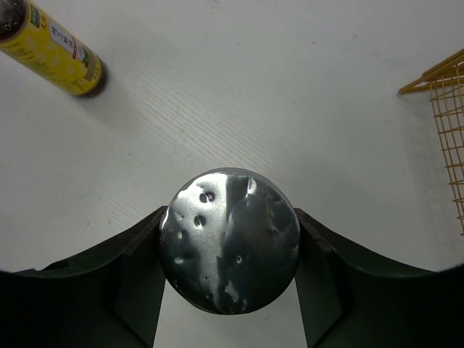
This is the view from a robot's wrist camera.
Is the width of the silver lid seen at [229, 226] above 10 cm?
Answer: No
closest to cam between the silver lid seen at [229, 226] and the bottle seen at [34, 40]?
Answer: The silver lid
